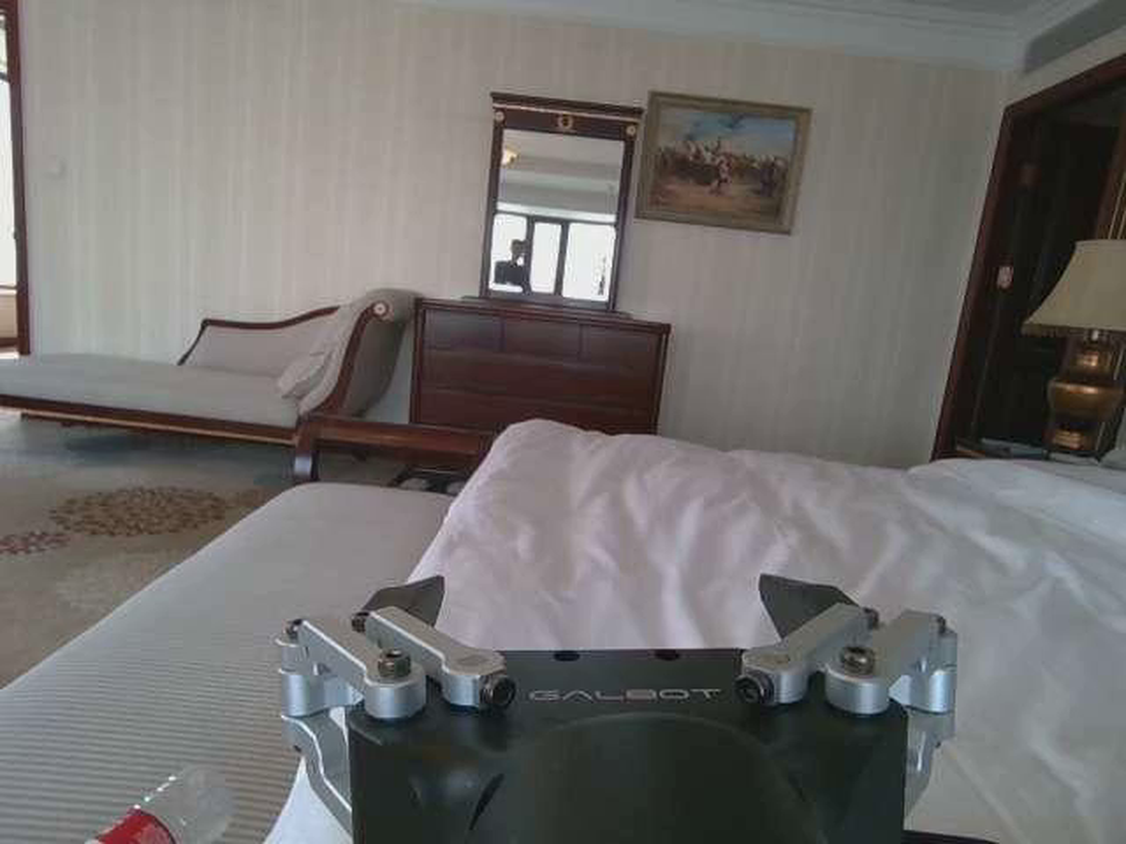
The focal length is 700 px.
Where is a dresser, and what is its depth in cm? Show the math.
Pixel: (498, 364)
Endpoints: (413, 358), (662, 381)
Span in the image = √((662 - 413)² + (381 - 358)²) = 250 px
Actual span ≈ 114.5 cm
Distance = focal length × actual span / span in the image = 700 × 114.5 / 250 = 320.6 cm
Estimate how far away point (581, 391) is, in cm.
320.6
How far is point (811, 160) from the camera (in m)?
3.491
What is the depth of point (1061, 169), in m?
3.260
